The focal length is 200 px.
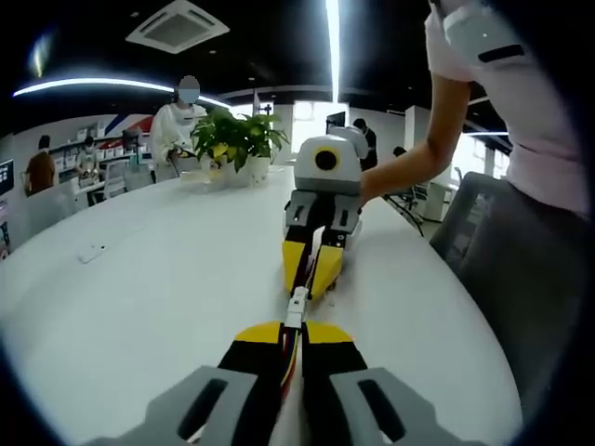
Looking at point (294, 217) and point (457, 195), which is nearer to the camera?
point (294, 217)

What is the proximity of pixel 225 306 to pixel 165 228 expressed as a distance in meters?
0.272

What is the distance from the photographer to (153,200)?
0.569 metres

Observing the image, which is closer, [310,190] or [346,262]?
[310,190]

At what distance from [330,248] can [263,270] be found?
98 mm

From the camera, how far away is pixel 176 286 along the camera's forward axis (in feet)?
0.613

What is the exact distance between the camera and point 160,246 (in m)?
0.268

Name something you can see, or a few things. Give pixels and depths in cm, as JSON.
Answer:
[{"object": "standing person", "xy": [184, 116], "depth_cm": 118.3}, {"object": "potted plant", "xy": [227, 139], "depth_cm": 61.5}, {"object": "small white JST connector", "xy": [297, 303], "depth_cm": 13.8}, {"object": "white table", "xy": [149, 279], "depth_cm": 18.9}]

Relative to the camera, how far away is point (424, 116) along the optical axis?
370.0 centimetres

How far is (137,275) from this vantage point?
190 millimetres

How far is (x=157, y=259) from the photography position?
23.1 centimetres

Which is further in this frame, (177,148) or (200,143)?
(177,148)

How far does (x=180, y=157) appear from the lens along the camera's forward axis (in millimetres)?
1142

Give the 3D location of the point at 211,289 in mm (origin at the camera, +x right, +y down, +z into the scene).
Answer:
(-91, 64, 191)

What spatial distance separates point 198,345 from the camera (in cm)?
12.4

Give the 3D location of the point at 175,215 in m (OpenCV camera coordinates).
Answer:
(-0.297, -0.038, 0.417)

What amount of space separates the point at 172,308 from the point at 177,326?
1.07 inches

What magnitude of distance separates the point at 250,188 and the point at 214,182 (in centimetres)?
14.9
